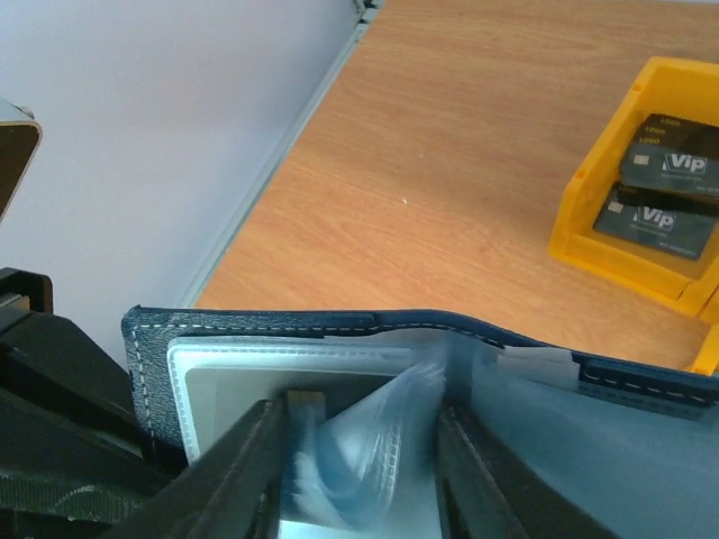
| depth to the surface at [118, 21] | 45.7 cm. |
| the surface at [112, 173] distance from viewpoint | 51.4 cm. |
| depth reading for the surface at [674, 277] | 33.1 cm. |
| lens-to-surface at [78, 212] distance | 50.2 cm. |
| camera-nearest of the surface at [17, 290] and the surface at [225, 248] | The surface at [17, 290]. |
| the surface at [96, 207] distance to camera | 51.5 cm. |
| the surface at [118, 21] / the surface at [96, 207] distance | 20.3 cm. |
